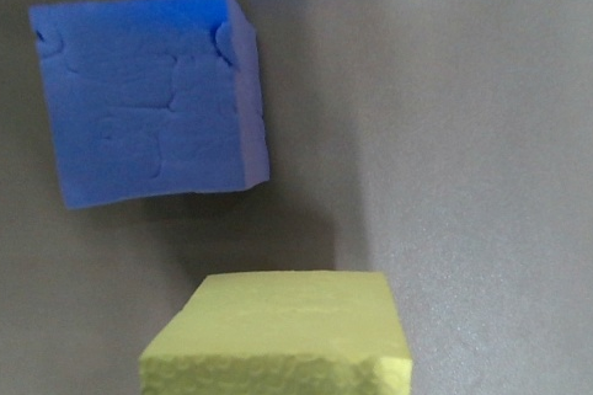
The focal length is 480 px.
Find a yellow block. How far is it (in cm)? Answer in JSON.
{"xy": [276, 380], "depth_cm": 10.0}
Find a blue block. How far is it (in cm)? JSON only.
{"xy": [153, 87], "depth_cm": 14.4}
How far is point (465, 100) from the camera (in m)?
0.20
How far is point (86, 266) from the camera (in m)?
0.21
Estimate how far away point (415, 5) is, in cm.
19.5
